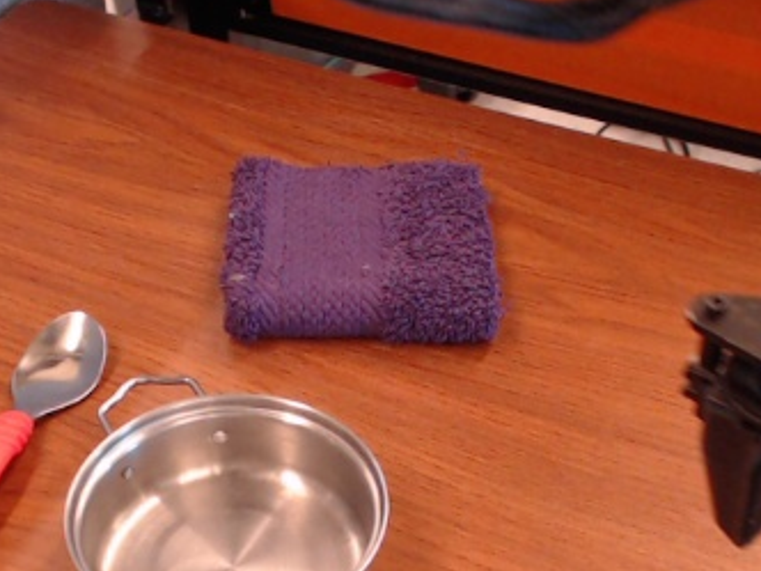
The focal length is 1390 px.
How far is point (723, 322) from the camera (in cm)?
32.5
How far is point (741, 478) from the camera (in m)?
0.342
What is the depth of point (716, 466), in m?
0.345
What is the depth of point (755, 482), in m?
0.345
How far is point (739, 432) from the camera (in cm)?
33.1
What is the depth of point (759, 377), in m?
0.328
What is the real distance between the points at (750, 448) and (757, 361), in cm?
2.3
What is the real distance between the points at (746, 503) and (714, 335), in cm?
4.7
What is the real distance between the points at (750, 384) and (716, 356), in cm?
1.2
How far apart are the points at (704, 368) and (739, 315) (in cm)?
1.9
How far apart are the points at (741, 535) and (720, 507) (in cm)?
1.0
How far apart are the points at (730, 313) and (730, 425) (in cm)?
2.7
